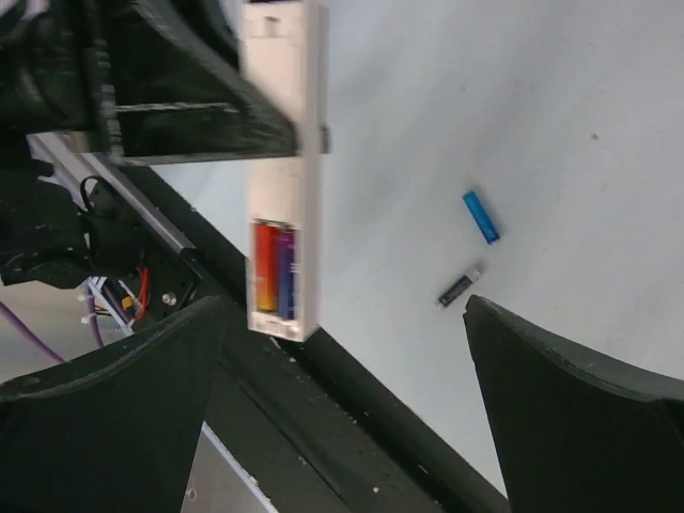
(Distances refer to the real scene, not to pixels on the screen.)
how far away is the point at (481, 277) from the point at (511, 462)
22.4 cm
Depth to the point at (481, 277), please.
32.3 cm
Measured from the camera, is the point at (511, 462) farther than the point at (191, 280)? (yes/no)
No
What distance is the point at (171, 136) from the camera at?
18.7 cm
